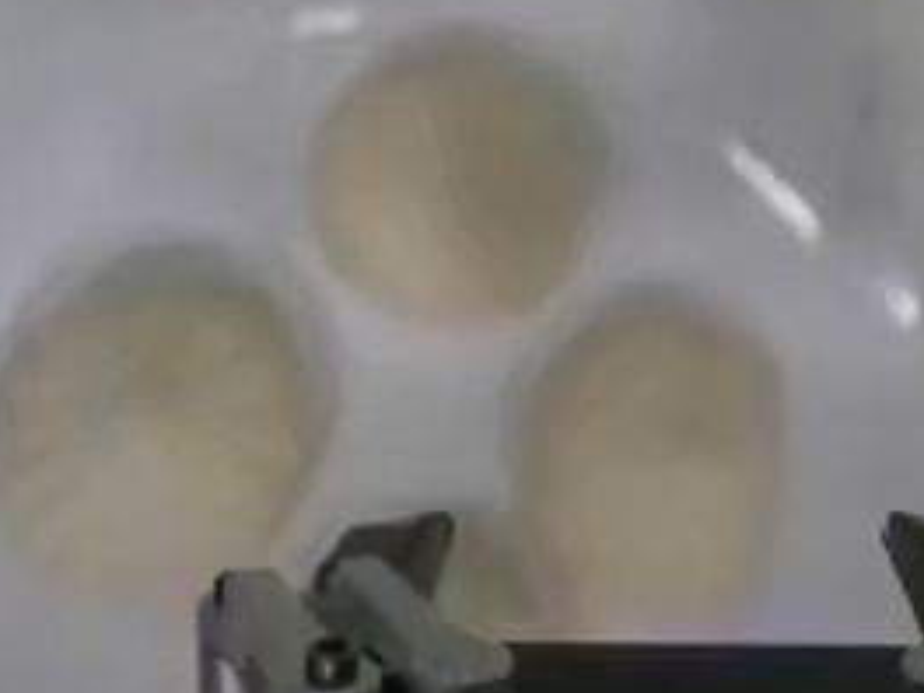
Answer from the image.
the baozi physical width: 8.1cm
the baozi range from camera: 32.8cm
